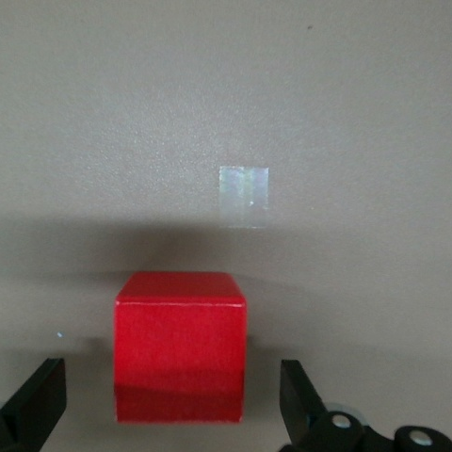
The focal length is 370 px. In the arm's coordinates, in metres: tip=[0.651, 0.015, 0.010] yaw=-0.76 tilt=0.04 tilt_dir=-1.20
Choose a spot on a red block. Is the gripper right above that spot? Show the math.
Red block: at (180, 322)
Where the gripper would land: (174, 368)
Offset right in the picture ≈ 0.004 m
Offset up in the picture ≈ 0.032 m
Picture right, in the arm's axes = (cos(yaw), sin(yaw)) = (cos(-0.76), sin(-0.76)) = (0.725, -0.689)
Picture up, in the arm's axes = (-sin(yaw), cos(yaw)) = (0.689, 0.725)
Move = offset right × picture right + offset up × picture up = 0.004 × (0.725, -0.689) + 0.032 × (0.689, 0.725) = (0.025, 0.020) m
Target = tip + move = (0.651, 0.015) + (0.025, 0.020) = (0.676, 0.035) m
Distance to move = √(0.025² + 0.020²) = 0.032 m
Lined up (within 0.02 m)? 0.032 ≥ 0.02, so no
